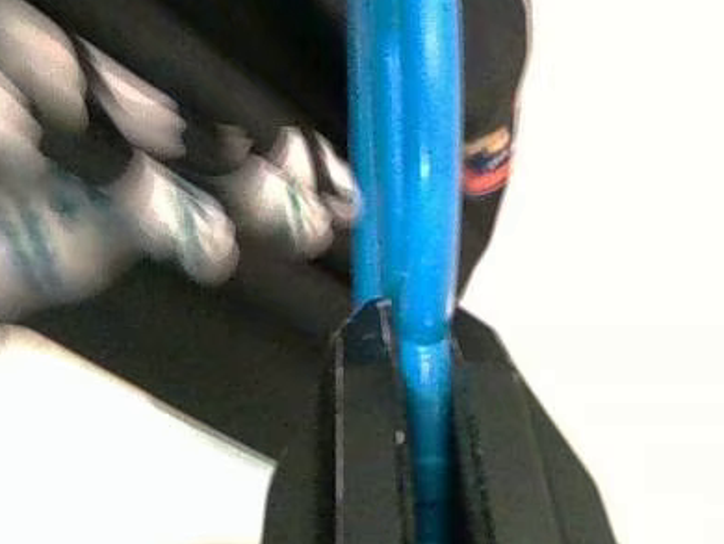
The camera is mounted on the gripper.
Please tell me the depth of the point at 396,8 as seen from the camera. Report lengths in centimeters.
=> Its depth is about 9.7 centimetres.
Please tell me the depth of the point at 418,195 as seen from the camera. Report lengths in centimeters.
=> Its depth is about 9.8 centimetres.
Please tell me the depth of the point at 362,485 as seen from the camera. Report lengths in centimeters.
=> Its depth is about 7.1 centimetres.
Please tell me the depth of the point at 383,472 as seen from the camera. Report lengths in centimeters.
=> Its depth is about 7.2 centimetres.
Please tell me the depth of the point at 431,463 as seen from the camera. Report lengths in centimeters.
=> Its depth is about 8.3 centimetres.
